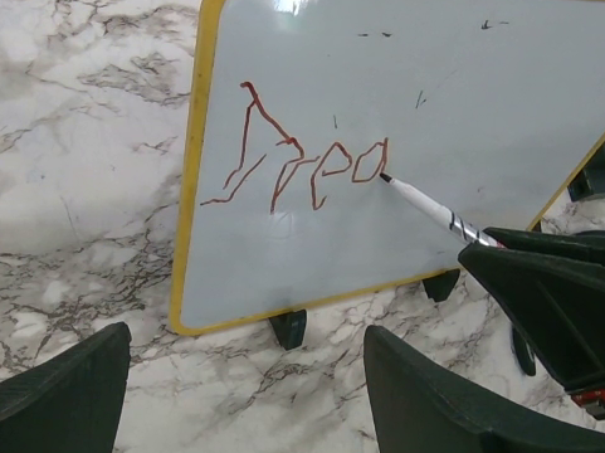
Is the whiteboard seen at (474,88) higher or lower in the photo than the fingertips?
higher
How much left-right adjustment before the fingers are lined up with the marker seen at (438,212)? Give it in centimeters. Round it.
right: 9cm
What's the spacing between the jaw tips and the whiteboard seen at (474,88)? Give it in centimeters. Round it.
about 16cm
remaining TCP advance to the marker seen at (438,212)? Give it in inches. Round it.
about 4in
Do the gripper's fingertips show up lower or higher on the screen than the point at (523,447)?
higher
